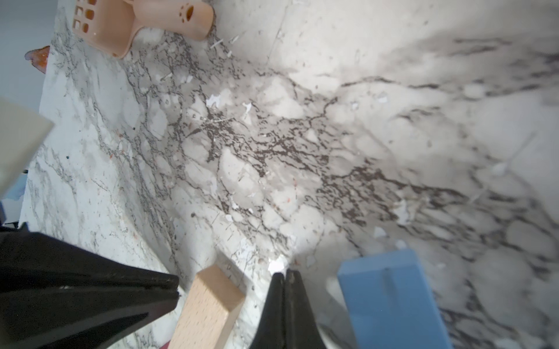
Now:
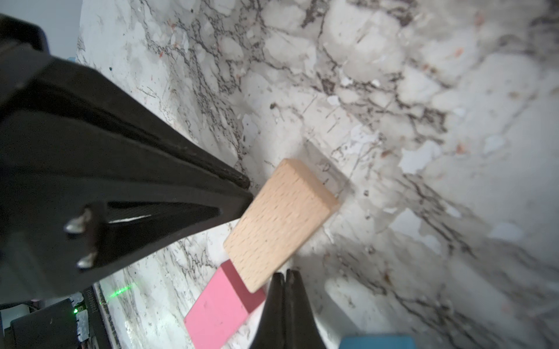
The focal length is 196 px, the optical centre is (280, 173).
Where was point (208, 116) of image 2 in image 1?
[148, 215]
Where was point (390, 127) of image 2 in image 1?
[261, 242]
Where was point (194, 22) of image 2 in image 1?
[136, 137]
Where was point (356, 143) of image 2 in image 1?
[244, 251]
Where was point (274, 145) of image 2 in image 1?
[195, 245]
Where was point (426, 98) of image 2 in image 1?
[276, 226]
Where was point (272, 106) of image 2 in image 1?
[192, 215]
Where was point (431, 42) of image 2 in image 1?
[275, 190]
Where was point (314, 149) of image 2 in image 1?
[220, 251]
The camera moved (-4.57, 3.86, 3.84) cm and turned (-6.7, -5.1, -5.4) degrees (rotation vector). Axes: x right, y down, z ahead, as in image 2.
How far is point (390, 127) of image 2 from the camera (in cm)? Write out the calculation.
In image 1: (261, 242)
Lens distortion: small
With the camera's turn undone = (261, 242) rotated by (6.7, 5.1, 5.4) degrees = (274, 216)
Shift in x = 274 - 390 = -116 px
Pixels from centre = 274 - 280 = -6 px
Depth = (focal length * move right - pixels from centre * move ahead) / shift = (196 * (-4.57) - (-6) * 3.84) / (-116) = (-895.72 - (-23.04)) / (-116) = -872.68 / (-116) = 7.5 cm
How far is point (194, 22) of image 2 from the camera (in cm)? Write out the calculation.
In image 1: (136, 137)
Lens distortion: small, but non-square pixels can throw off triangulation
Estimated depth ≈ 13.7 cm
